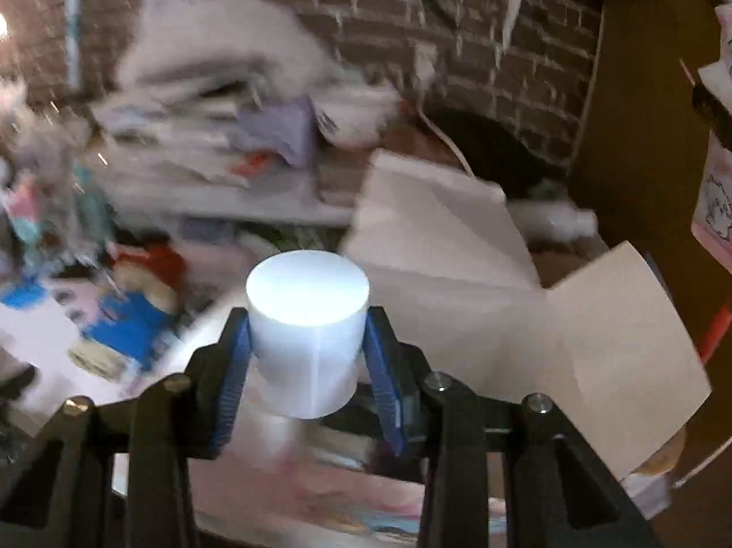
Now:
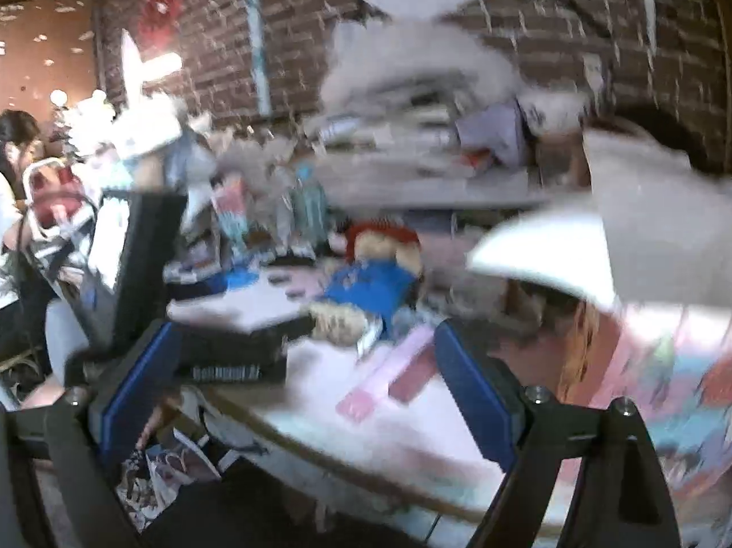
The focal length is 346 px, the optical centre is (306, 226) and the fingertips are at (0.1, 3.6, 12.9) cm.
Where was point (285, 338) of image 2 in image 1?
[24, 391]
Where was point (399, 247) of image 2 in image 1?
[153, 284]
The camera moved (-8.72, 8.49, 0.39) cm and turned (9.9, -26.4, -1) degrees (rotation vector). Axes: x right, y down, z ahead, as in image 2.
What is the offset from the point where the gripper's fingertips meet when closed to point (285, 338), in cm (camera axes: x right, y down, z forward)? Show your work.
Same point in image 1: (24, 391)
Lens distortion: too large to triangulate
Depth by eye ≈ 19.8 cm
Right of the camera ≈ -1.2 cm
Down from the camera ≈ 6.7 cm
Offset = (right, down, depth) - fingertips = (-1.2, 6.7, 19.8) - (0.1, 3.6, 12.9) = (-1.3, 3.1, 6.9) cm
If I closed now, would that point be between the fingertips? no
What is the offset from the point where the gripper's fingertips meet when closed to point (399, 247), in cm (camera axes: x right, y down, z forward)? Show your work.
Same point in image 1: (153, 284)
Lens distortion: small
Corrected for the turn = (153, 284) rotated by (-9.9, 26.4, 1) degrees = (318, 340)
Shift in y = 340 - 247 = 93 px
Pixels from centre = 340 - 226 = 114 px
Depth = (focal length × move down - pixels from centre × move ahead) / shift = (346 × 8.49 - 114 × 0.39) / 93 = (2937.54 - 44.46) / 93 = 2893.08 / 93 = 31.1 cm
Right of the camera ≈ 8.6 cm
Down from the camera ≈ 1.9 cm
Offset = (right, down, depth) - fingertips = (8.6, 1.9, 31.1) - (0.1, 3.6, 12.9) = (8.5, -1.7, 18.2) cm
If I closed now, would that point be between the fingertips? no
